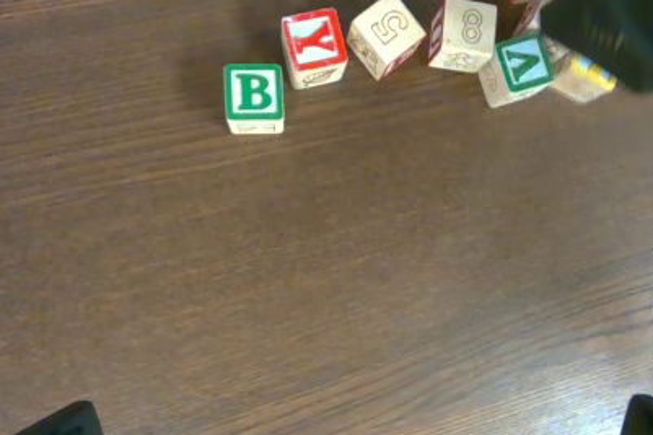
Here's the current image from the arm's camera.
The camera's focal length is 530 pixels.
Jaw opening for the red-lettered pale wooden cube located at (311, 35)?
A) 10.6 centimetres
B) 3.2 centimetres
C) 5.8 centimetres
B
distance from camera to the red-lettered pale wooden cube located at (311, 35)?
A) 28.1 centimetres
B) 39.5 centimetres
A
